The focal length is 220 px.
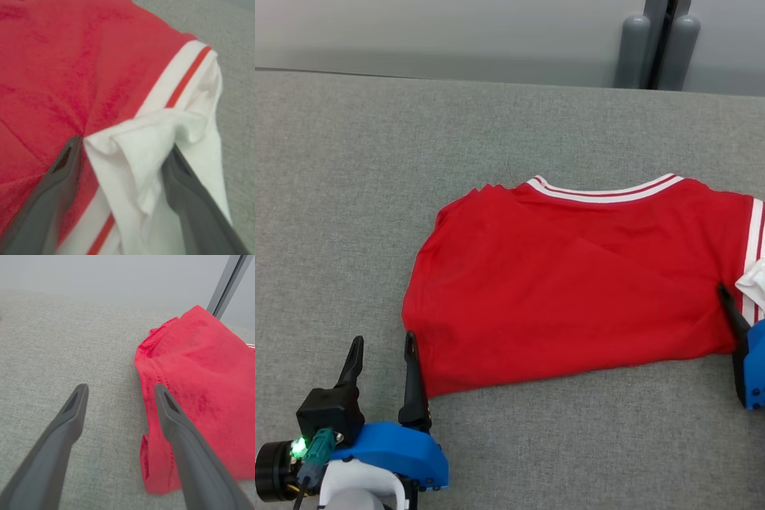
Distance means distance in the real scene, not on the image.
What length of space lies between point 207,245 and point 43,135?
0.076m

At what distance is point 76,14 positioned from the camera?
13.6 cm

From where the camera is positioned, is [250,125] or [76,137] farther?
[250,125]

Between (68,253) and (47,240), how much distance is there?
0.018m

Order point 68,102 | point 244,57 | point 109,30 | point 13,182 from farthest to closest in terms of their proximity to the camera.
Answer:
point 244,57
point 109,30
point 68,102
point 13,182

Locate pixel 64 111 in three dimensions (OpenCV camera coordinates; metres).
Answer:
(-0.030, -0.008, 0.107)

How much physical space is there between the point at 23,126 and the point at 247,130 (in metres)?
0.116

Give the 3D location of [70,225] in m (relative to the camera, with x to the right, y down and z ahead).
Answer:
(-0.021, 0.037, 0.082)

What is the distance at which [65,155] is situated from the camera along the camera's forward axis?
0.295 ft

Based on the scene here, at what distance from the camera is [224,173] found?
0.104m

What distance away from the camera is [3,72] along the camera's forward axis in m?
0.110

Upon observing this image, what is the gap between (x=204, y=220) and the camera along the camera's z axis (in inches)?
2.61

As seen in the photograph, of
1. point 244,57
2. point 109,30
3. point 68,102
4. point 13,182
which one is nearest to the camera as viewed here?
point 13,182

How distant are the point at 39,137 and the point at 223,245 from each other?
0.264ft

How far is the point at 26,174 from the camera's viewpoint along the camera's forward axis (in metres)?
0.087

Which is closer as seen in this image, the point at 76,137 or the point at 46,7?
the point at 76,137

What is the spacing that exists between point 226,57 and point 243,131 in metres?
0.061

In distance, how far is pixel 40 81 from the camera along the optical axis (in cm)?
11.3

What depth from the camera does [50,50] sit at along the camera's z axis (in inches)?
4.80

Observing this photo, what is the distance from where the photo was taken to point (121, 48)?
0.126 meters

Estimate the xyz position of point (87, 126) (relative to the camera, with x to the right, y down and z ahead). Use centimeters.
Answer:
(-1.9, -0.1, 10.3)

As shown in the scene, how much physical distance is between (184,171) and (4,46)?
0.111 m

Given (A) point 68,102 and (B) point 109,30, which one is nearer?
(A) point 68,102
